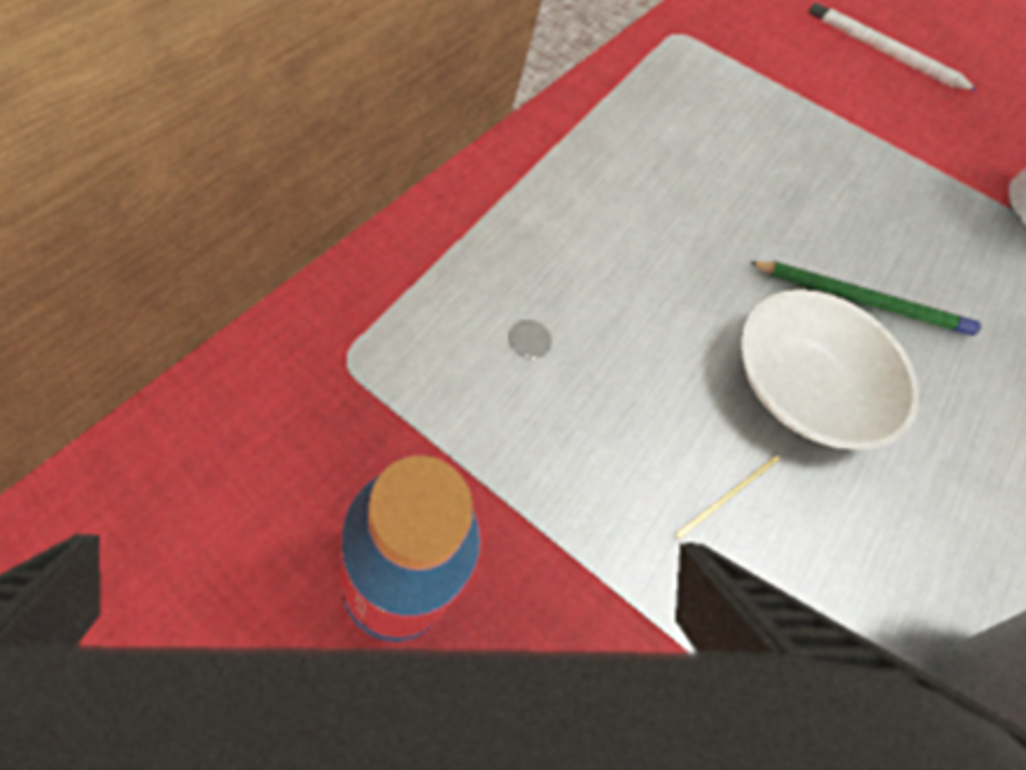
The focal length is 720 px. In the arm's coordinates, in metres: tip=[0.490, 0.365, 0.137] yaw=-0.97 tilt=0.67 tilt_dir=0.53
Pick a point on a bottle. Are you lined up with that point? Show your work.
Bottle: pixel (413, 540)
Where the gripper would land if lowered straight down: (359, 678)
Error right in the image ≈ 0.011 m
Error up in the image ≈ 0.026 m
Image right, in the arm's axes = (cos(yaw), sin(yaw)) = (cos(-0.97), sin(-0.97)) = (0.565, -0.825)
Image up, in the arm's axes = (-sin(yaw), cos(yaw)) = (0.825, 0.565)
Move = error right * image right + error up * image up = 0.011 * (0.565, -0.825) + 0.026 * (0.825, 0.565) = (0.028, 0.006) m
Target = tip + move = (0.490, 0.365) + (0.028, 0.006) = (0.518, 0.371) m
Length of the move = sqrt(0.028^2 + 0.006^2) = 0.029 m
Lined up (within 0.02 m)? 0.029 >= 0.02, so no
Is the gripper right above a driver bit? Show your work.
Driver bit: pixel (726, 498)
Where the gripper would land if lowered straight down: (359, 678)
Error right in the image ≈ 0.167 m
Error up in the image ≈ 0.075 m
Image right, in the arm's axes = (cos(yaw), sin(yaw)) = (cos(-0.97), sin(-0.97)) = (0.565, -0.825)
Image up, in the arm's axes = (-sin(yaw), cos(yaw)) = (0.825, 0.565)
Move = error right * image right + error up * image up = 0.167 * (0.565, -0.825) + 0.075 * (0.825, 0.565) = (0.156, -0.095) m
Target = tip + move = (0.490, 0.365) + (0.156, -0.095) = (0.646, 0.270) m
Length of the move = sqrt(0.156^2 + (-0.095)^2) = 0.183 m
Lined up (within 0.02 m)? 0.183 >= 0.02, so no
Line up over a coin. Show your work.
Coin: pixel (530, 339)
Where the gripper would land if lowered straight down: (359, 678)
Error right in the image ≈ 0.081 m
Error up in the image ≈ 0.155 m
Image right, in the arm's axes = (cos(yaw), sin(yaw)) = (cos(-0.97), sin(-0.97)) = (0.565, -0.825)
Image up, in the arm's axes = (-sin(yaw), cos(yaw)) = (0.825, 0.565)
Move = error right * image right + error up * image up = 0.081 * (0.565, -0.825) + 0.155 * (0.825, 0.565) = (0.174, 0.021) m
Target = tip + move = (0.490, 0.365) + (0.174, 0.021) = (0.664, 0.386) m
Length of the move = sqrt(0.174^2 + 0.021^2) = 0.175 m
Lined up to begin with (within 0.02 m)? 0.175 >= 0.02, so no
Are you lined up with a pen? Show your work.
Pen: pixel (870, 297)
Where the gripper would land if lowered straight down: (359, 678)
Error right in the image ≈ 0.273 m
Error up in the image ≈ 0.188 m
Image right, in the arm's axes = (cos(yaw), sin(yaw)) = (cos(-0.97), sin(-0.97)) = (0.565, -0.825)
Image up, in the arm's axes = (-sin(yaw), cos(yaw)) = (0.825, 0.565)
Move = error right * image right + error up * image up = 0.273 * (0.565, -0.825) + 0.188 * (0.825, 0.565) = (0.309, -0.119) m
Target = tip + move = (0.490, 0.365) + (0.309, -0.119) = (0.799, 0.246) m
Length of the move = sqrt(0.309^2 + (-0.119)^2) = 0.331 m
Lined up (within 0.02 m)? 0.331 >= 0.02, so no
